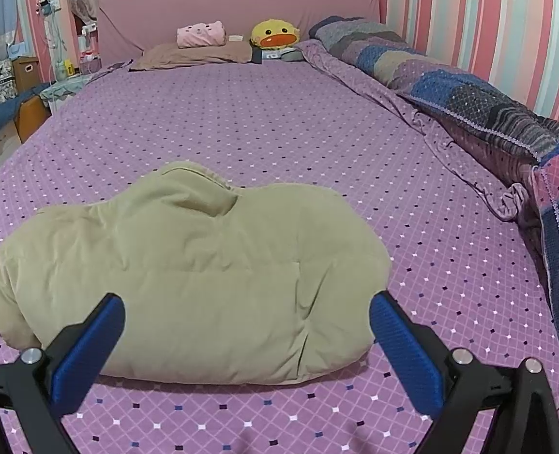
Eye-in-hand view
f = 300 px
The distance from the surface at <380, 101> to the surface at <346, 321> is 0.94 meters.
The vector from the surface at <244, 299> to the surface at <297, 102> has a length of 0.87 meters.
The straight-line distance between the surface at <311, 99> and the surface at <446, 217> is 0.67 meters.
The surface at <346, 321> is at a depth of 0.28 meters.
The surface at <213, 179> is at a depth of 0.35 meters.
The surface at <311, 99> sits 1.00 meters from the camera.
